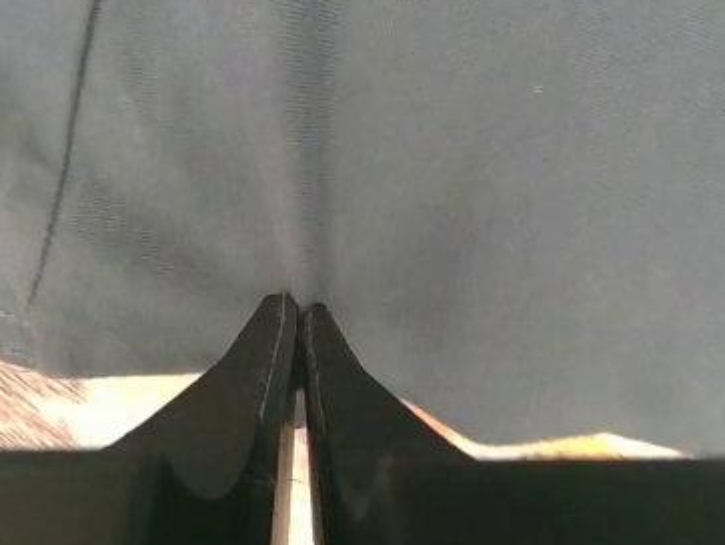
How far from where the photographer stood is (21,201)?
138mm

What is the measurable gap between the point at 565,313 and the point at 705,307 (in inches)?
1.09

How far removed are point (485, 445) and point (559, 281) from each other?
44 mm

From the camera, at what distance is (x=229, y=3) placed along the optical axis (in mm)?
124

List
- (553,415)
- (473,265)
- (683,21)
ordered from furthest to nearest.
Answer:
1. (553,415)
2. (473,265)
3. (683,21)

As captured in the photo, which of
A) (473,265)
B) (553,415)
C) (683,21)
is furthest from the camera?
(553,415)

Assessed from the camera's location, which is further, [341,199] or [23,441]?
[23,441]

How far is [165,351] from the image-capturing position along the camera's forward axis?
157 mm

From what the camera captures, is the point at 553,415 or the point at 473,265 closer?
the point at 473,265

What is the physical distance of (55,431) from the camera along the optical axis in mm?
167

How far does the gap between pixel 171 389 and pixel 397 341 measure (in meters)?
0.048

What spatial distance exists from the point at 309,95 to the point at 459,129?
0.027 meters

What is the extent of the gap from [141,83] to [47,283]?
0.044 m

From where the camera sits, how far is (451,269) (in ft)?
0.504

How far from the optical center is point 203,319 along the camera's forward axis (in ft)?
0.502

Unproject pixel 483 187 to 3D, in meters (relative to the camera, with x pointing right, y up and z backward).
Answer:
(0.022, 0.016, -0.145)

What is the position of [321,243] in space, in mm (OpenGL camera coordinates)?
(-8, 6, -148)

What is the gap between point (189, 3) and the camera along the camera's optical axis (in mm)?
123

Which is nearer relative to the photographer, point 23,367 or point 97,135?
point 97,135

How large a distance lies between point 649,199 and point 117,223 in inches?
3.86

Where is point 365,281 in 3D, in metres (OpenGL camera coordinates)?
(0.000, -0.002, -0.154)

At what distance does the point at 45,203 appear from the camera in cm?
13.9

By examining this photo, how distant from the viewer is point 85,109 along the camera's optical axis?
0.428 ft
